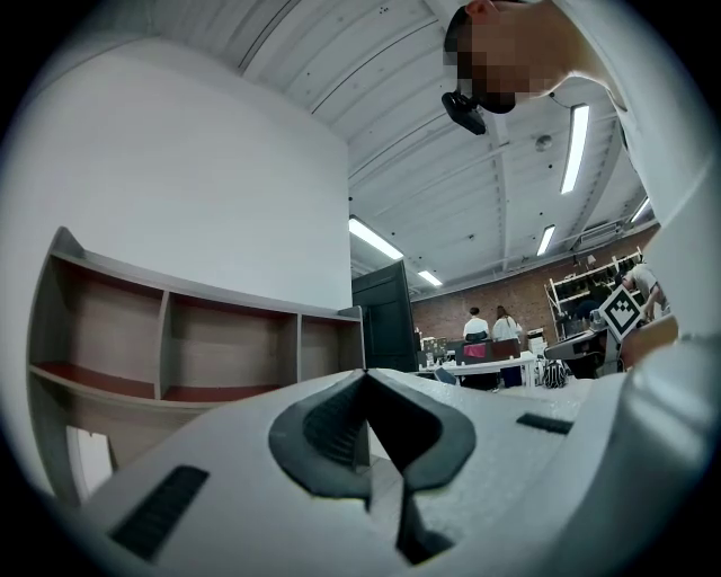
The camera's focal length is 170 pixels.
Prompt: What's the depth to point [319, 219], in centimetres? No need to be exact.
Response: Close to 78 centimetres.

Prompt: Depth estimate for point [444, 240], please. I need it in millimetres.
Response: I'd say 3022 millimetres.

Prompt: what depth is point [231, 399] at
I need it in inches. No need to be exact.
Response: It's roughly 11 inches from the lens.

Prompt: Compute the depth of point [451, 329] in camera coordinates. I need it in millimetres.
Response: It's roughly 4561 millimetres from the lens.

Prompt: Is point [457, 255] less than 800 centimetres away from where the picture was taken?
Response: Yes.

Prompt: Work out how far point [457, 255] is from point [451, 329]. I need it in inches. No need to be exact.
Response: Estimated: 89 inches.

